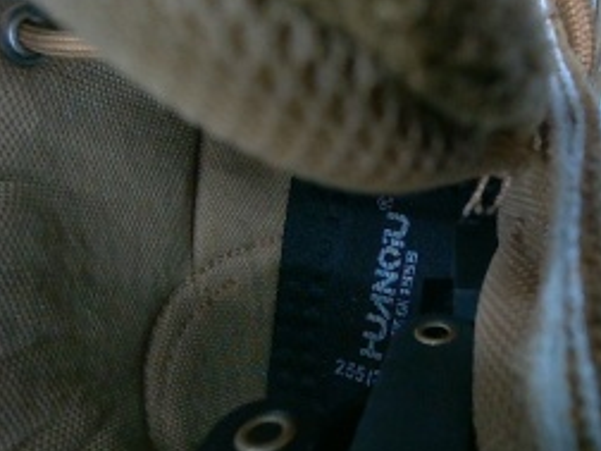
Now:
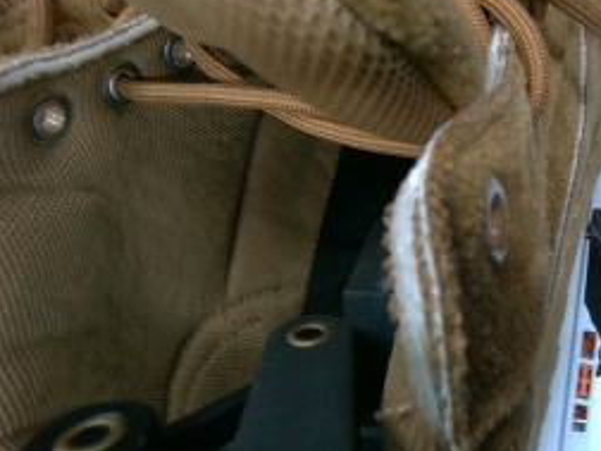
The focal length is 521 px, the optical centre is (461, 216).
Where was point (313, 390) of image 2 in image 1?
on the gripper
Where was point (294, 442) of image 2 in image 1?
on the gripper
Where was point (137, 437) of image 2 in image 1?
on the gripper
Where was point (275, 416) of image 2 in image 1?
on the gripper
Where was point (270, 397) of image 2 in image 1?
on the gripper
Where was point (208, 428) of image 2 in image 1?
on the gripper
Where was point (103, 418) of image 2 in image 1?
on the gripper
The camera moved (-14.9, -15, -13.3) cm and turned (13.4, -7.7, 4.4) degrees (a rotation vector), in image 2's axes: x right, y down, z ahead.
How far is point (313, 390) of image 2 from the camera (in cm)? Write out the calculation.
Match in image 1: it moves with the camera, so can't triangulate
Depth ≈ 6.0 cm
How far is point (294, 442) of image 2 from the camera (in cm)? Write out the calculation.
Match in image 1: it moves with the camera, so can't triangulate
Depth ≈ 5.3 cm
